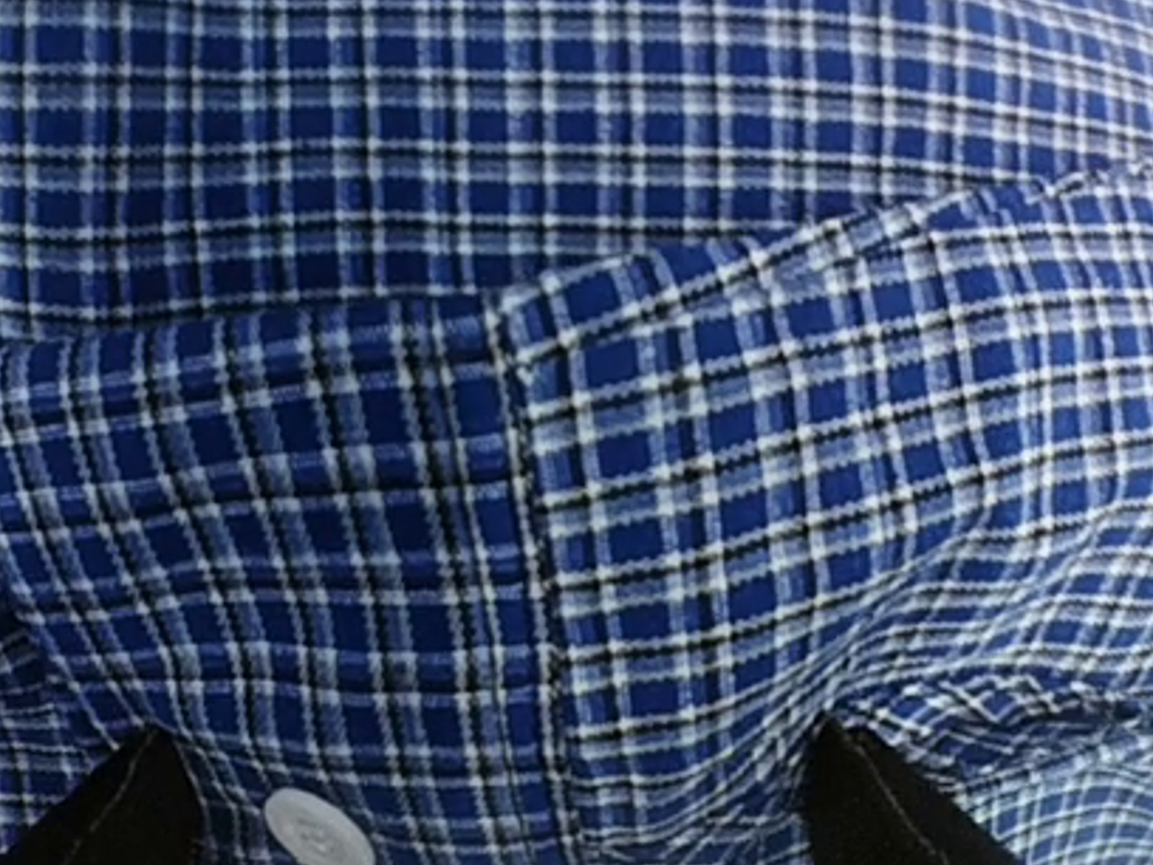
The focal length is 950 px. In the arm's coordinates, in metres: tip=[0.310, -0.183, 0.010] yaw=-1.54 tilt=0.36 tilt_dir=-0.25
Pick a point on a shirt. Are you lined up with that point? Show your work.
Shirt: pixel (464, 213)
Going straight down, the gripper lands at: (501, 792)
Offset right in the picture ≈ -0.003 m
Offset up in the picture ≈ 0.061 m
Picture right, in the arm's axes = (cos(yaw), sin(yaw)) = (cos(-1.54), sin(-1.54)) = (0.031, -1.000)
Picture up, in the arm's axes = (-sin(yaw), cos(yaw)) = (1.000, 0.031)
Move = offset right × picture right + offset up × picture up = -0.003 × (0.031, -1.000) + 0.061 × (1.000, 0.031) = (0.061, 0.005) m
Goal = tip + move = (0.310, -0.183) + (0.061, 0.005) = (0.371, -0.178) m
Length of the move = √(0.061² + 0.005²) = 0.061 m
Lined up (within 0.02 m)? 0.061 ≥ 0.02, so no
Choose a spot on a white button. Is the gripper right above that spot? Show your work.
White button: pixel (315, 829)
Going straight down, the gripper lands at: (501, 792)
Offset right in the picture ≈ -0.020 m
Offset up in the picture ≈ -0.002 m
Picture right, in the arm's axes = (cos(yaw), sin(yaw)) = (cos(-1.54), sin(-1.54)) = (0.031, -1.000)
Picture up, in the arm's axes = (-sin(yaw), cos(yaw)) = (1.000, 0.031)
Move = offset right × picture right + offset up × picture up = -0.020 × (0.031, -1.000) + (-0.002) × (1.000, 0.031) = (-0.003, 0.020) m
Goal = tip + move = (0.310, -0.183) + (-0.003, 0.020) = (0.307, -0.163) m
Length of the move = √((-0.003)² + 0.020²) = 0.02022 m
Lined up (within 0.02 m)? 0.02022 ≥ 0.02, so no
